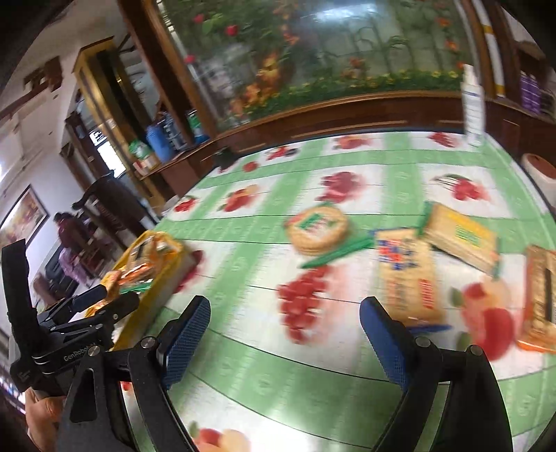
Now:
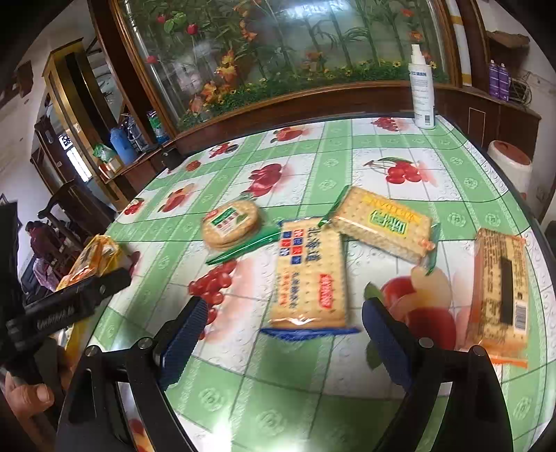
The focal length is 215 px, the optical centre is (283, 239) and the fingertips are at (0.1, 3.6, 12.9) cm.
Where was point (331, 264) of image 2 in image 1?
[428, 271]
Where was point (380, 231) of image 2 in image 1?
[464, 244]
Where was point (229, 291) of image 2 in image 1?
[328, 295]
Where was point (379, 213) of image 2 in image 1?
[461, 228]
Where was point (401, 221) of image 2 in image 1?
[476, 236]
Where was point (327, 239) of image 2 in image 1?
[422, 249]
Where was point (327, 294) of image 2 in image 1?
[428, 297]
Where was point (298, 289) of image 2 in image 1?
[403, 293]
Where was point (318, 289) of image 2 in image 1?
[420, 292]
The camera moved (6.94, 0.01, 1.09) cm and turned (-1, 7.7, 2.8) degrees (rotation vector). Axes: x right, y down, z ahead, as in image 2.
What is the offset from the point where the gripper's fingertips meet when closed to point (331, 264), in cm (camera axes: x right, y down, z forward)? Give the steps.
In image 1: (428, 271)
Lens distortion: too large to triangulate
Depth ≈ 16.2 cm
Right of the camera = (x − centre x) × depth / focal length = (331 − 283) × 16.2 / 215 = 3.6 cm
Down from the camera = (y − centre y) × depth / focal length = (264 − 239) × 16.2 / 215 = 1.9 cm
Offset = (right, down, depth) − fingertips = (3.6, 1.9, 16.2) − (0.1, 3.6, 12.9) = (3.5, -1.7, 3.3) cm
If I closed now, would that point be between the fingertips? no
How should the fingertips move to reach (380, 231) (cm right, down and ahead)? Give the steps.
In image 1: (464, 244)
Lens distortion: too large to triangulate
Depth ≈ 15.7 cm
Right of the camera ≈ 7.7 cm
Down from the camera ≈ -0.7 cm
Offset = (right, down, depth) − fingertips = (7.7, -0.7, 15.7) − (0.1, 3.6, 12.9) = (7.6, -4.3, 2.8) cm
If I closed now, would that point be between the fingertips? no
